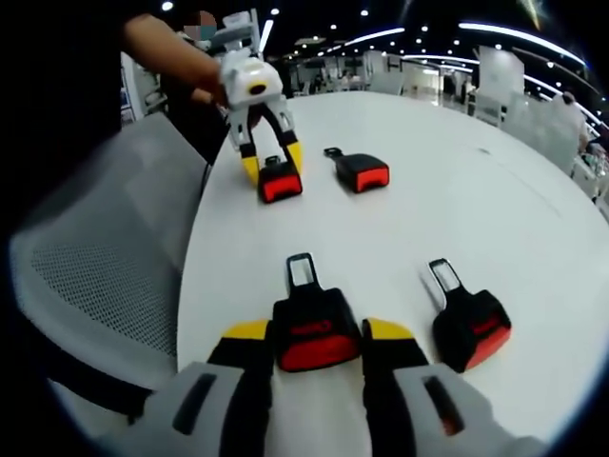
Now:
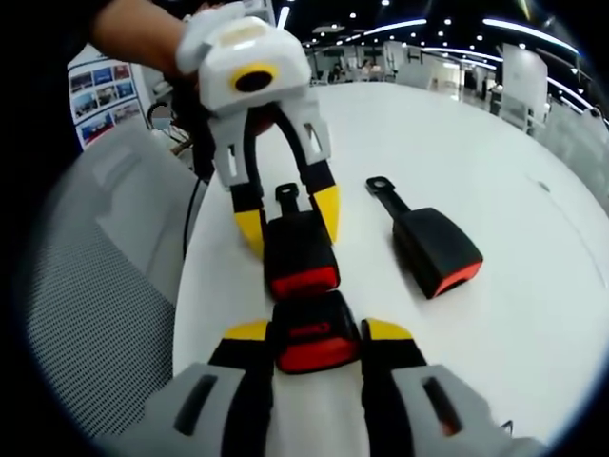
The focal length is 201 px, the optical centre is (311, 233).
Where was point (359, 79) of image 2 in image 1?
[339, 89]
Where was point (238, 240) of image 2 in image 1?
[239, 184]
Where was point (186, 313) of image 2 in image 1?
[202, 222]
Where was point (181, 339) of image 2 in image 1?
[197, 235]
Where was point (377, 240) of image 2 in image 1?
[329, 178]
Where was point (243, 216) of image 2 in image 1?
[247, 160]
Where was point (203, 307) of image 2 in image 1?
[215, 215]
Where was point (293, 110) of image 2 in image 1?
[273, 106]
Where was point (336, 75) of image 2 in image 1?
[317, 86]
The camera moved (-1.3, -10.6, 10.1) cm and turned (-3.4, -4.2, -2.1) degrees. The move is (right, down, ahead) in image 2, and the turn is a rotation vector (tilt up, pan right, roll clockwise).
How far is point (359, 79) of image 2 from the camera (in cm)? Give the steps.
Same point in image 1: (339, 89)
Lens distortion: too large to triangulate
Depth by eye ≈ 374.9 cm
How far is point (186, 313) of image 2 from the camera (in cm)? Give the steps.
Same point in image 1: (202, 222)
Lens distortion: too large to triangulate
Depth by eye ≈ 14.4 cm
